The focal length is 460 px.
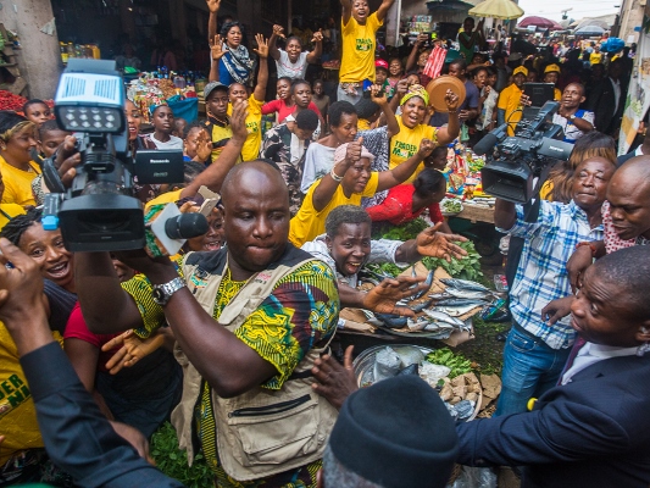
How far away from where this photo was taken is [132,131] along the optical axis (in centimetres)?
514

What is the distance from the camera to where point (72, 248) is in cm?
128

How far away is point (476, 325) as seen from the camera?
4.93 metres

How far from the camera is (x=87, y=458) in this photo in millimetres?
1222

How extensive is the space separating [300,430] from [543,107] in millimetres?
2423

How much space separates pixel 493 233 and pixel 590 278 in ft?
16.9

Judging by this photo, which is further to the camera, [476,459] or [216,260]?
[216,260]

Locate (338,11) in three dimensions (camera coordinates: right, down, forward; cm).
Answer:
(41, -702, 1382)

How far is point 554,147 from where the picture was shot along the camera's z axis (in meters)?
2.53

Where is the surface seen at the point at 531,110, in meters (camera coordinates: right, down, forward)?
(1.30, -0.84, 2.86)

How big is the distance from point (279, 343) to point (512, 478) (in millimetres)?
2515

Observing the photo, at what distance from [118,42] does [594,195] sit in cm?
1204

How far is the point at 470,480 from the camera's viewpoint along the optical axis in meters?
2.88

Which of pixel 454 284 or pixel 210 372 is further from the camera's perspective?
pixel 454 284

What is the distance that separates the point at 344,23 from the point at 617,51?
8891 millimetres

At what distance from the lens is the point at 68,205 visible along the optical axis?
1.24 meters

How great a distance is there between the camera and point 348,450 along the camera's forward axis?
1065 millimetres

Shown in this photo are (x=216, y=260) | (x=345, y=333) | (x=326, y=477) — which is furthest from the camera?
(x=345, y=333)

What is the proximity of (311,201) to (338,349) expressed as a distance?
51.9 inches

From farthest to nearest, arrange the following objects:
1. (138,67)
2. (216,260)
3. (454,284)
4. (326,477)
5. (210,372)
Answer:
1. (138,67)
2. (454,284)
3. (216,260)
4. (210,372)
5. (326,477)

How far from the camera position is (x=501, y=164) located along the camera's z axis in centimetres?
254

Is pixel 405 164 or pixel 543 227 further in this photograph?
pixel 405 164

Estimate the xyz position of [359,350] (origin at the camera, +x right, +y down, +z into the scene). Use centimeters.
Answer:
(28, 86, 369)
